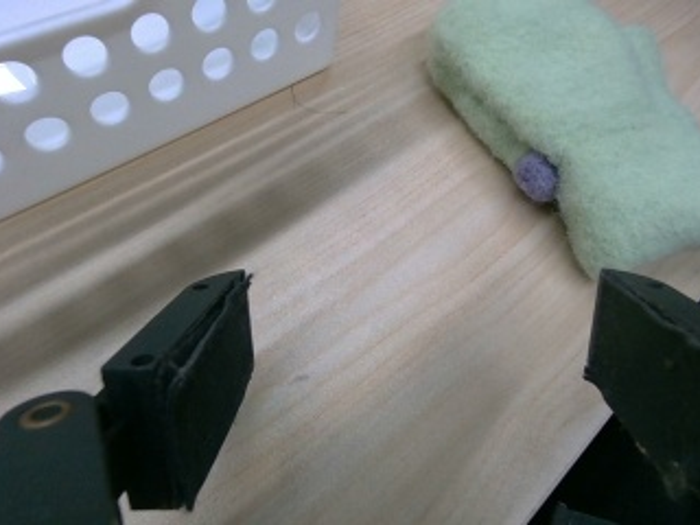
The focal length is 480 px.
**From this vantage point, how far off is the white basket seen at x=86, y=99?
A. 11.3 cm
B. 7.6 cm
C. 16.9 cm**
A.

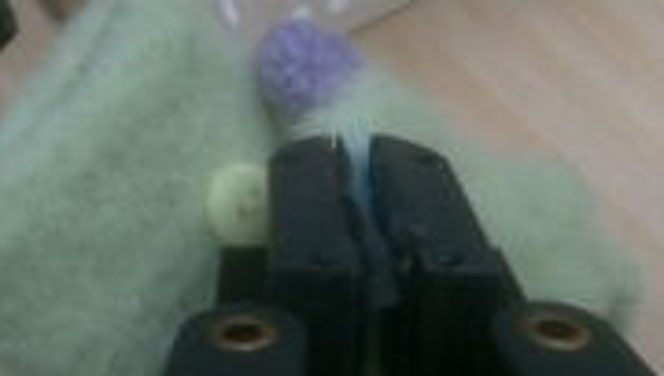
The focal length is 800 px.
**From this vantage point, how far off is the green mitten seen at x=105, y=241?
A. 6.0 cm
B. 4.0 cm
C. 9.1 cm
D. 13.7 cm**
C.

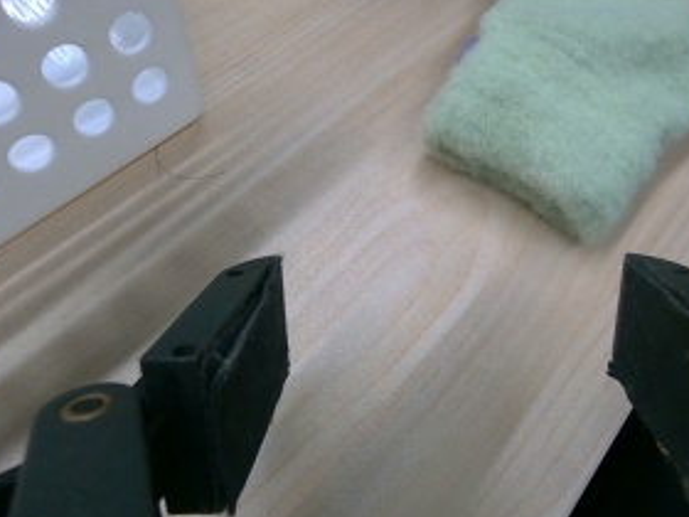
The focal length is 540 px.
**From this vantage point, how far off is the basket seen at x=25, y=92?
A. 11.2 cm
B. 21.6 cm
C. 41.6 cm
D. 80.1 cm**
A.

